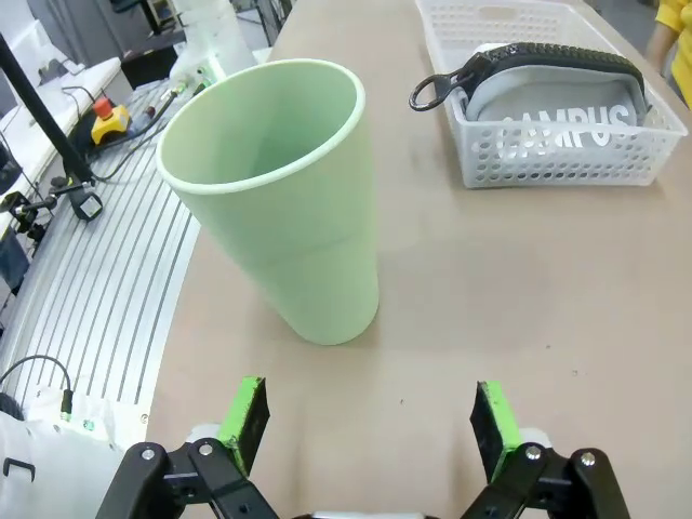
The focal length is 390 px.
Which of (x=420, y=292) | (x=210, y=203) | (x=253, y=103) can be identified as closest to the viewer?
(x=210, y=203)

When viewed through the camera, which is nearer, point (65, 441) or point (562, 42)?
point (65, 441)

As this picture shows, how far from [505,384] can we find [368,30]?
0.536m

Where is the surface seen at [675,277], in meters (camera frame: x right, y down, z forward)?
(0.265, 0.007, 0.236)

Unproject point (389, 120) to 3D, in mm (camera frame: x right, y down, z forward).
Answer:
(44, -153, 384)

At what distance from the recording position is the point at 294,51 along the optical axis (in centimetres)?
52.0

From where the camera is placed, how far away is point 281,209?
5.48 inches

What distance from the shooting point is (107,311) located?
1.592 ft

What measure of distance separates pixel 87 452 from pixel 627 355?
493 millimetres

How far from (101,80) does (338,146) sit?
3.206ft

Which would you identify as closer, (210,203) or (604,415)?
(210,203)

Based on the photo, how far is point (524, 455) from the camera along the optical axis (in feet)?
0.296

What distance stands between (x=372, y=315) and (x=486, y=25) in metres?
0.411

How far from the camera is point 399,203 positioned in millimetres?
319

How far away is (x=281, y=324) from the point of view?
0.274 m

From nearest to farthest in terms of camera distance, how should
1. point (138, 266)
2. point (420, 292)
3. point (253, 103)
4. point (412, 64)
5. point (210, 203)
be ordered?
point (210, 203), point (253, 103), point (420, 292), point (412, 64), point (138, 266)

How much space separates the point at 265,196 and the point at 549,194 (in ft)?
0.870

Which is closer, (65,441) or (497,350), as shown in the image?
(497,350)

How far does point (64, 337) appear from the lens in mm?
472

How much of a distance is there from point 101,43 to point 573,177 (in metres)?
4.368

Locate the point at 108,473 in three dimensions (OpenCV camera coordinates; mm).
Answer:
(-254, 218, 323)

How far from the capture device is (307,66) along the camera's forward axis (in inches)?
6.69

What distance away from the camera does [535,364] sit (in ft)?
0.744
